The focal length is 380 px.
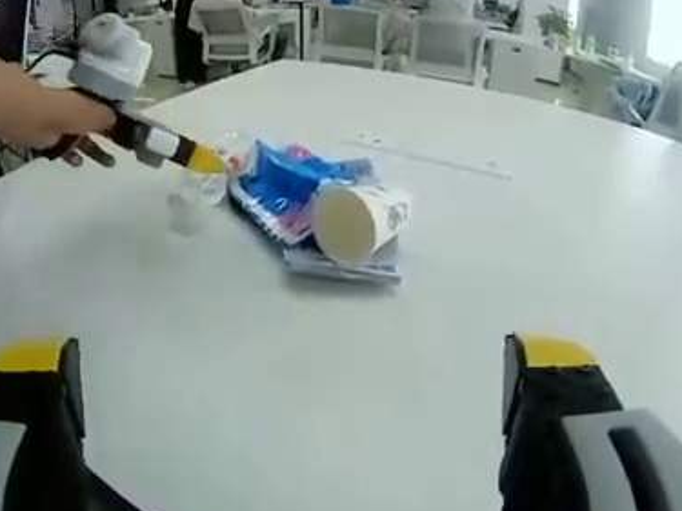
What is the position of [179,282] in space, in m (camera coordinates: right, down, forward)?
(-0.150, 0.030, 0.339)

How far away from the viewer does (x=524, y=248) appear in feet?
1.36

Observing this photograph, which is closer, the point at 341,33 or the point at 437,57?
the point at 437,57

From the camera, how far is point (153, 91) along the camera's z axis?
10.981 feet

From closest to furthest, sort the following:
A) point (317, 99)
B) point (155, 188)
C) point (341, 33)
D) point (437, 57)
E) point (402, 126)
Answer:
point (155, 188) < point (402, 126) < point (317, 99) < point (437, 57) < point (341, 33)

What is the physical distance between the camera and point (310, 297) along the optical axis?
343mm

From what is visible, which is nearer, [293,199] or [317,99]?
[293,199]

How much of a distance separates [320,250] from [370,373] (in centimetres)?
13.5

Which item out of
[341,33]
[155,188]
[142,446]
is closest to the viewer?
[142,446]

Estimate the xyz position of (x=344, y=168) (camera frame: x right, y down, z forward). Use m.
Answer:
(0.005, -0.112, 0.486)

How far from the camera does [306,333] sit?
0.31 meters

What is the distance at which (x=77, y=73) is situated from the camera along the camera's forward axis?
0.826ft

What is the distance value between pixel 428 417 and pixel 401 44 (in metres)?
2.57

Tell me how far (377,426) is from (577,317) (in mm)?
225

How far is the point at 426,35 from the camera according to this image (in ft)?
6.51

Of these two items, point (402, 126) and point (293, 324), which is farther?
point (402, 126)

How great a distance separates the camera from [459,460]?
0.22m

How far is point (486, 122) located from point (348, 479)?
2.466ft

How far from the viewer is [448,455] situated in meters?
0.23

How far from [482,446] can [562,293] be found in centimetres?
19.9

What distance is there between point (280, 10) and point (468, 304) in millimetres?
3801

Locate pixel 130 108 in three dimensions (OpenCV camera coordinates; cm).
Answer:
(-19.3, -13.0, 29.4)

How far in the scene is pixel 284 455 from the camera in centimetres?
22.4
